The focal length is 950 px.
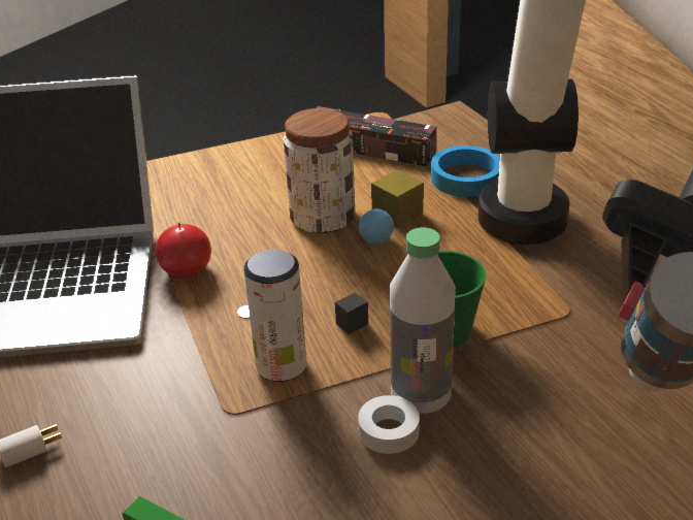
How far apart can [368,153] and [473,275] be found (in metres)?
0.387

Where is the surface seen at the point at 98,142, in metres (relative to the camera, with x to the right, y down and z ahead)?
(-0.304, -0.144, 1.166)

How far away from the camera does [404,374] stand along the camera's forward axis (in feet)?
2.972

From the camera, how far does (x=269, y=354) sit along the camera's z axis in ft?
3.100

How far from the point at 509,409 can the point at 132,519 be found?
370 mm

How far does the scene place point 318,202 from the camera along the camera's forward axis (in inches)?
45.40

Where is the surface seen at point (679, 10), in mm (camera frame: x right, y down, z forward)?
(258, -194, 734)

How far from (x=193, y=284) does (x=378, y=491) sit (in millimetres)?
378

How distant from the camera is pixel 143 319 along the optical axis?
1051 millimetres

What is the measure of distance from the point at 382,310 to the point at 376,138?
34.2cm

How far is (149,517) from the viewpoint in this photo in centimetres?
81.9

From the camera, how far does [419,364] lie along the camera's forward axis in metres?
0.892

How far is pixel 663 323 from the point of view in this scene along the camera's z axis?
1.792 feet

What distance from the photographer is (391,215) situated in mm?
1188

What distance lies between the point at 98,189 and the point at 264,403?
0.394 meters

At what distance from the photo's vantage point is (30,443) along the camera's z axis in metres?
0.888

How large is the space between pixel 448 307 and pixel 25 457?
0.418m

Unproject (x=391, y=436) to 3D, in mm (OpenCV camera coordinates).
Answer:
(42, 164, 880)
